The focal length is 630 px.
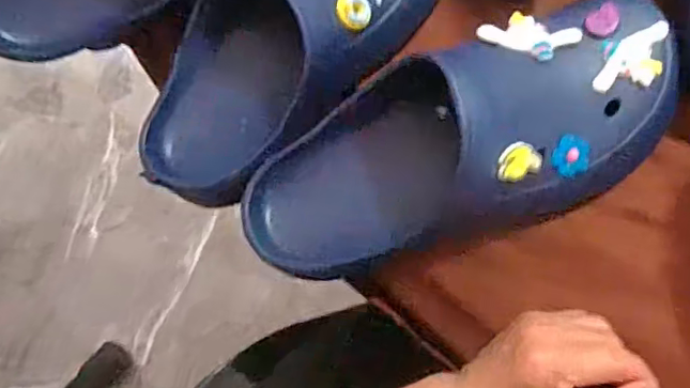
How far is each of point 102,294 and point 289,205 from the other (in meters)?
0.777

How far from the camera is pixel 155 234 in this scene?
1115mm

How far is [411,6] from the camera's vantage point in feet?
1.468

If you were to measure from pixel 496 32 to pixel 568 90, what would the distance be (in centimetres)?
5.8

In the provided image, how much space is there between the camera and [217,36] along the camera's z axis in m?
0.440

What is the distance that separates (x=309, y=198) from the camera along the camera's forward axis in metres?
0.436

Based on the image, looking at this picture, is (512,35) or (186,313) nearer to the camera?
(512,35)

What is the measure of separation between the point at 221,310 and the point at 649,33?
0.863 m

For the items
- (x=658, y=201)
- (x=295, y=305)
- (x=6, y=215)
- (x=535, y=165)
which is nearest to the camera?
(x=535, y=165)

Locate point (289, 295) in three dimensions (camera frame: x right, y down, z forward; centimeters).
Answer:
(-7.7, 15.4, 102.1)

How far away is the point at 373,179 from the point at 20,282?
879 mm

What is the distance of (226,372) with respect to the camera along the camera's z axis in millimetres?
634

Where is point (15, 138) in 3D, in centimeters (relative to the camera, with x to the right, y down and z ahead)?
(-55.2, -10.3, 120.3)

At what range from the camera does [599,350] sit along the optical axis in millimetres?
344

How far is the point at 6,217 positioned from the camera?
1.152 m

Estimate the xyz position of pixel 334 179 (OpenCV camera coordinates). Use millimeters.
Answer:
(-5, -11, 439)

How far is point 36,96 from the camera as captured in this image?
3.947 ft

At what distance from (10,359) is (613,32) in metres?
1.052

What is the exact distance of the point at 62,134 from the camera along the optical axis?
1180 mm

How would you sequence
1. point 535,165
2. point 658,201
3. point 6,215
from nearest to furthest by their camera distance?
point 535,165 < point 658,201 < point 6,215

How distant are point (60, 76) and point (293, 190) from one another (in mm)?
899

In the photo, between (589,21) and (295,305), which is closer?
(589,21)

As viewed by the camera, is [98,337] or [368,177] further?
[98,337]
